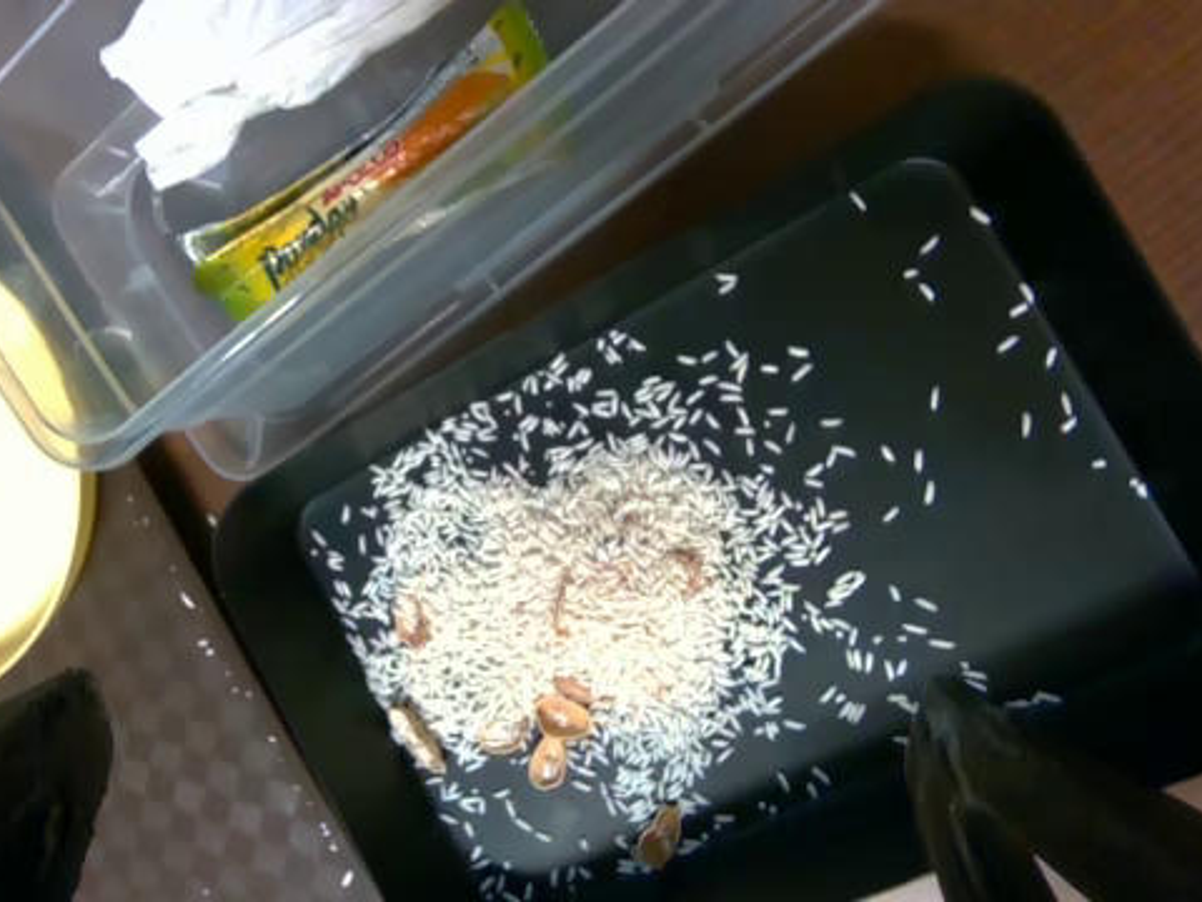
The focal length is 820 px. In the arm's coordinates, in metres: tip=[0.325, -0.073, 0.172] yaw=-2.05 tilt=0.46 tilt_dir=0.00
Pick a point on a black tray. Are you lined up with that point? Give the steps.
Black tray: pixel (1160, 642)
Where the gripper would land: (621, 542)
Offset right in the picture ≈ 0.155 m
Offset up in the picture ≈ -0.024 m
Picture right, in the arm's axes = (cos(yaw), sin(yaw)) = (cos(-2.05), sin(-2.05)) = (-0.461, -0.887)
Picture up, in the arm's axes = (-sin(yaw), cos(yaw)) = (0.887, -0.461)
Move = offset right × picture right + offset up × picture up = 0.155 × (-0.461, -0.887) + (-0.024) × (0.887, -0.461) = (-0.093, -0.126) m
Goal = tip + move = (0.325, -0.073) + (-0.093, -0.126) = (0.232, -0.199) m
Distance to move = √((-0.093)² + (-0.126)²) = 0.157 m
Lined up (within 0.02 m)? 0.157 ≥ 0.02, so no
